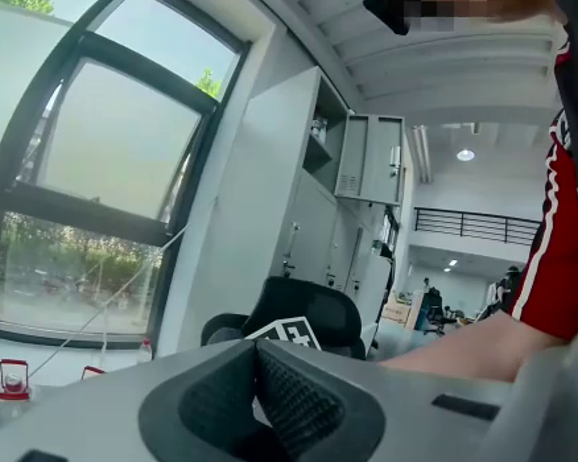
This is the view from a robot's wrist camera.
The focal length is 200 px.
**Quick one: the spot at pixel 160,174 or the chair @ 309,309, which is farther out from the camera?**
the spot at pixel 160,174

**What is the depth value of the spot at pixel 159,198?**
102.7 centimetres

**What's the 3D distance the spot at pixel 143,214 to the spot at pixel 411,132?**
622.3 centimetres

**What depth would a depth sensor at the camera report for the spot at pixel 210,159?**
105.1 centimetres

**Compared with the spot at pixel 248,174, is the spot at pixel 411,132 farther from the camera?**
yes

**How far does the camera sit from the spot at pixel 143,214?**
96.5 centimetres

